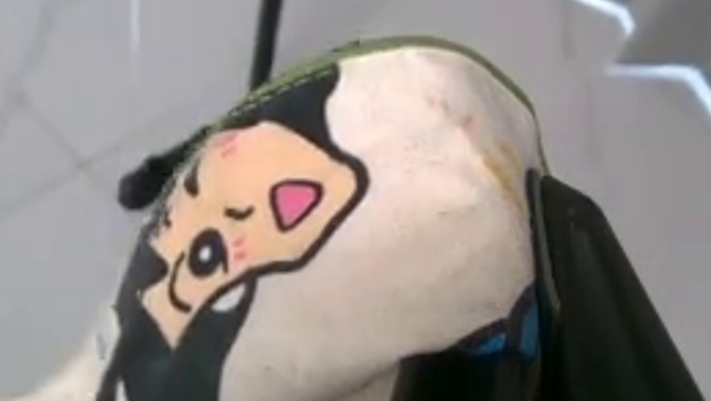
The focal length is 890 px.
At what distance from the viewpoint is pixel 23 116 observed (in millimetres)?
1154

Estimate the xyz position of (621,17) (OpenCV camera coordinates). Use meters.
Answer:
(0.436, -0.298, 1.417)

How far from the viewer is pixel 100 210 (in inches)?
43.81

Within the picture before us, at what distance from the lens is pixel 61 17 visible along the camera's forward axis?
4.068 feet

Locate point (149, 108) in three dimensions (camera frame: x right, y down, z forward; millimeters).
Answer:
(-267, -120, 1199)

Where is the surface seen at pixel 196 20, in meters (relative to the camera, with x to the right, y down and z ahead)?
(-0.220, -0.253, 1.282)

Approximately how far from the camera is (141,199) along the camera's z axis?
3.669 feet

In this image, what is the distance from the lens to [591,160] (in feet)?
4.26

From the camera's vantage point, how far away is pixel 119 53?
123.1cm

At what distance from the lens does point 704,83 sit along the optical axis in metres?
1.37

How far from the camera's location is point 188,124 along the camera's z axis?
3.925 feet

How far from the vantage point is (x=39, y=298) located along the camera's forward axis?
1.04 metres
